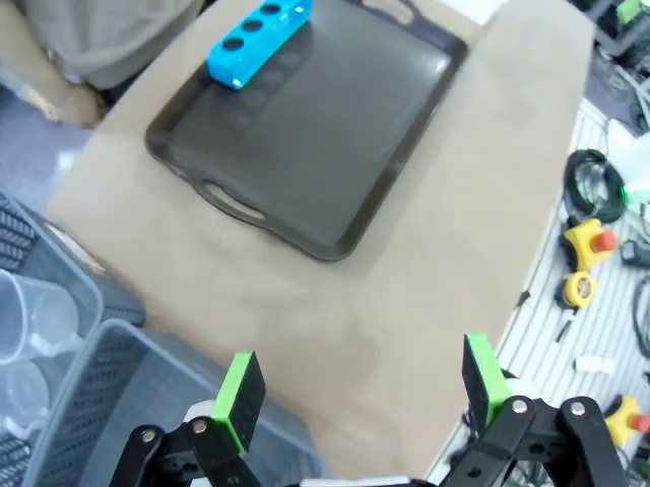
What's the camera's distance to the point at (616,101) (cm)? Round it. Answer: Maybe 150 centimeters.
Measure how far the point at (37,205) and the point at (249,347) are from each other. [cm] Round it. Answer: I get 156 centimeters.
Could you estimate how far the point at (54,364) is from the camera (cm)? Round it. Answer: About 36 centimeters from the camera.
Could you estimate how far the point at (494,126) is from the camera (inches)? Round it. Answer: It's about 18 inches away.
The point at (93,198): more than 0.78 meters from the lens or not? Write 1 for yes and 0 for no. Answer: 0
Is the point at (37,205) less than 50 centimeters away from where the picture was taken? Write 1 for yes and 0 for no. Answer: 0
